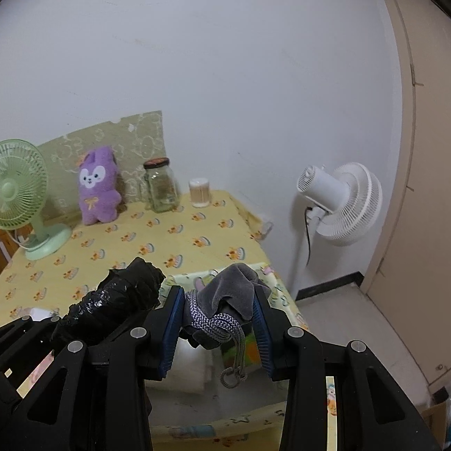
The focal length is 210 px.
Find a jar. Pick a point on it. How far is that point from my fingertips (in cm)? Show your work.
Where the fingertips would meet: pixel (218, 296), depth ≈ 12.9 cm
Jar: pixel (159, 177), depth ≈ 52.5 cm
Forward = object depth − fingertip depth = 52.5 − 12.9 = 39.6 cm
Right of the fingertips ≈ -14.9 cm
Down from the fingertips ≈ -19.1 cm
Straight-line distance = √(forward² + right² + down²) = √(39.6² + (-14.9)² + (-19.1)²) = 46.4 cm
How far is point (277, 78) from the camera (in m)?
0.520
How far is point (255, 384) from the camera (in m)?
0.185
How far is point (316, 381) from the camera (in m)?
0.050
